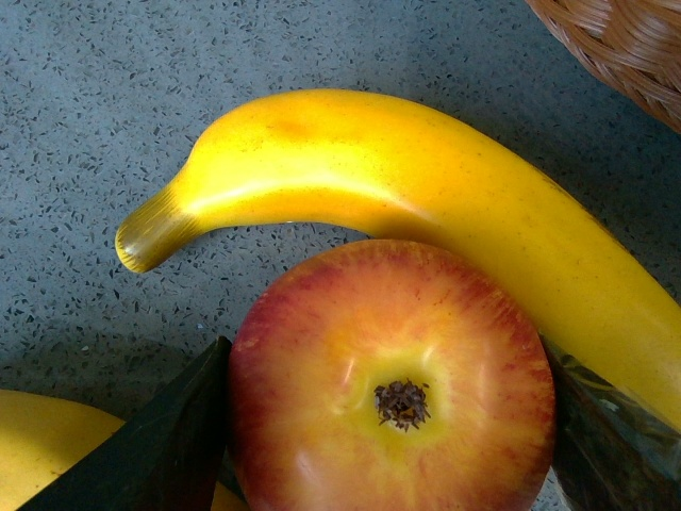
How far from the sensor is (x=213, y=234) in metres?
0.15

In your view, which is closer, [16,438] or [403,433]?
[403,433]

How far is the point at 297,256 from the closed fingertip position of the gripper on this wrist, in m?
0.06

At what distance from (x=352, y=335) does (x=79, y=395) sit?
11.3 centimetres

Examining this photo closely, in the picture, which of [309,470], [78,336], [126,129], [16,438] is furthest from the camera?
[126,129]

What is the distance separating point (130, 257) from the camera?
13.4 centimetres

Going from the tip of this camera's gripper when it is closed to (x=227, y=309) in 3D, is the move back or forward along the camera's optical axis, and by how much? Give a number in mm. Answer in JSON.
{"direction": "forward", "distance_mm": 43}

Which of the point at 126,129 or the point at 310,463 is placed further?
the point at 126,129

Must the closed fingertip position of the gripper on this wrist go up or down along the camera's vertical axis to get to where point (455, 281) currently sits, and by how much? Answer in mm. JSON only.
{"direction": "up", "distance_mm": 18}

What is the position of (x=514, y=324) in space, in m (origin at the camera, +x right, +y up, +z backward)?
(0.032, -0.011, -0.078)

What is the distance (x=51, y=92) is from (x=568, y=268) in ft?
0.67

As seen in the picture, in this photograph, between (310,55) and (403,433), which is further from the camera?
(310,55)

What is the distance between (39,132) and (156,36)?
0.205 feet

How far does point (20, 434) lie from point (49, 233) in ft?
0.27

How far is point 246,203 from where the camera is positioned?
0.13 meters

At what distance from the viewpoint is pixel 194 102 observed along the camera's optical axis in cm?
17.0

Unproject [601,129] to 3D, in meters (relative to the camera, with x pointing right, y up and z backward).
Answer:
(0.101, 0.051, -0.162)

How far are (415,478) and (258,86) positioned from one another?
0.15m

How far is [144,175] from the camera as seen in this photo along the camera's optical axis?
6.34 inches

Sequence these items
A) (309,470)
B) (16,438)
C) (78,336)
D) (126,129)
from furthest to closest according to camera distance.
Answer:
(126,129)
(78,336)
(16,438)
(309,470)

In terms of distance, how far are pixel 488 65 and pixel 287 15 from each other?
0.290ft

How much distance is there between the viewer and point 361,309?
7.5 cm

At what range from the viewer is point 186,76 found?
17.4cm

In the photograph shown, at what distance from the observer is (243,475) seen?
0.07 metres

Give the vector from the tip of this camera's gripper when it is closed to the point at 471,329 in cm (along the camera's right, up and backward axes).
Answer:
(1.4, 0.9, 2.7)

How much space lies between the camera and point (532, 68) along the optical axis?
17.2 cm

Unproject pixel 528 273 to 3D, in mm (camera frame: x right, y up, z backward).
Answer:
(48, -3, -108)
